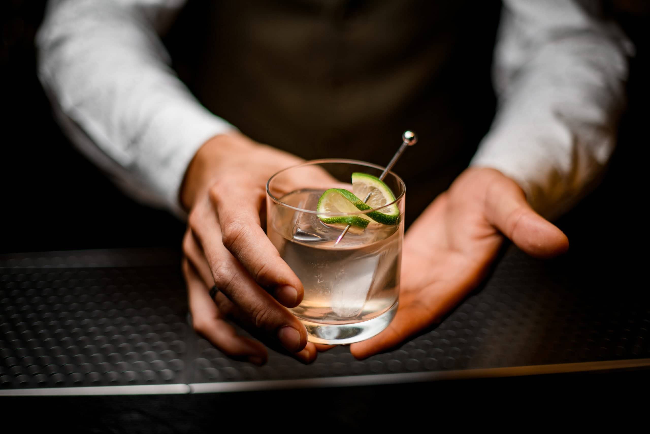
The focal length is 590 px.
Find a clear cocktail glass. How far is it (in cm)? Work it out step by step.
Position in the image: (344, 264)
Edges: (313, 160), (362, 340)
Size in the image = √((362 - 313)² + (340 - 160)²) = 187 px
Physical size ≈ 11.4 cm
Depth = focal length · physical size / size in the image = 590 · 11.4 / 187 = 36.0 cm
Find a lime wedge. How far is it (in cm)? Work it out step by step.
Position in the image: (342, 206)
Edges: (320, 196), (365, 226)
Size in the image = √((365 - 320)² + (226 - 196)²) = 54 px
Physical size ≈ 3.1 cm
Depth = focal length · physical size / size in the image = 590 · 3.1 / 54 = 33.9 cm
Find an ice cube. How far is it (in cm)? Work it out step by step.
Position in the image: (353, 287)
Edges: (338, 315), (373, 254)
Size in the image = √((373 - 338)² + (315 - 254)²) = 70 px
Physical size ≈ 4.2 cm
Depth = focal length · physical size / size in the image = 590 · 4.2 / 70 = 35.4 cm
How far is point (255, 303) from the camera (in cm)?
33.9
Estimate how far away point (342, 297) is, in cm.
35.5
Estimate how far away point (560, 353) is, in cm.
38.7
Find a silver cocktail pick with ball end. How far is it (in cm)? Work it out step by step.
Position in the image: (405, 144)
Edges: (335, 244), (413, 132)
Size in the image = √((413 - 335)² + (244 - 132)²) = 136 px
Physical size ≈ 8.7 cm
Depth = focal length · physical size / size in the image = 590 · 8.7 / 136 = 37.7 cm
